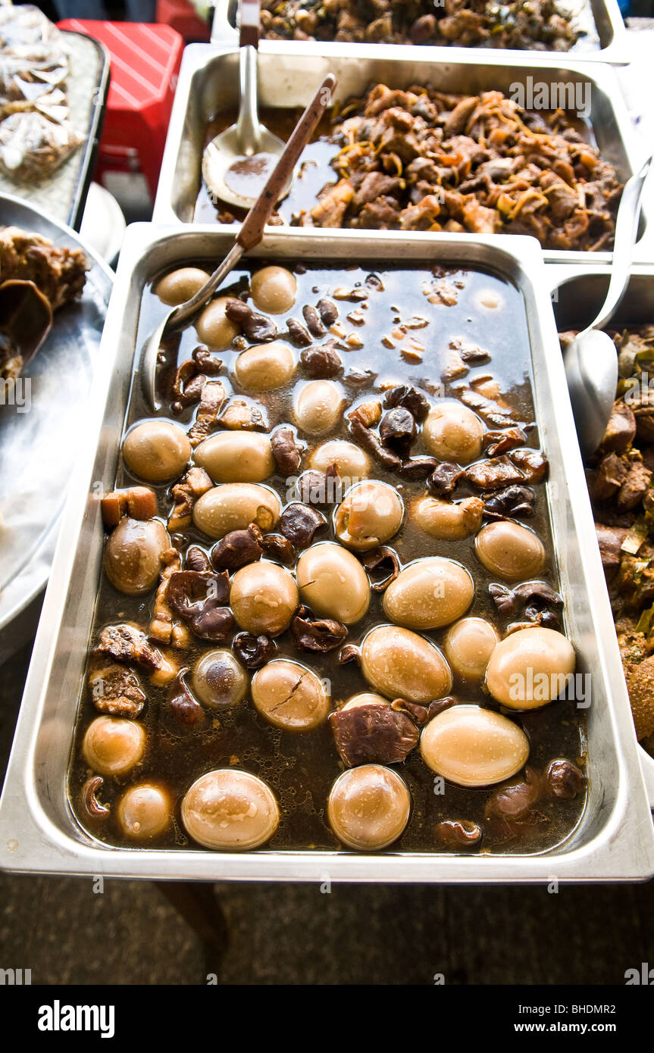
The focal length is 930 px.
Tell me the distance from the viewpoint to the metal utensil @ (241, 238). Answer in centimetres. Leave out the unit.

62.5

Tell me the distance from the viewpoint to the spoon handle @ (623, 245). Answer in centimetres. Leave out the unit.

69.0

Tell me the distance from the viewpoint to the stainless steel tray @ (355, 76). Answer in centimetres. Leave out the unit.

84.5

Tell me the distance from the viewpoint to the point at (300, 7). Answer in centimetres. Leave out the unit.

90.8

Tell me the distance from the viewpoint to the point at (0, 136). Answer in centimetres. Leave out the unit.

76.5

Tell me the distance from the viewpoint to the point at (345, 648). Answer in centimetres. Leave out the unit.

51.3

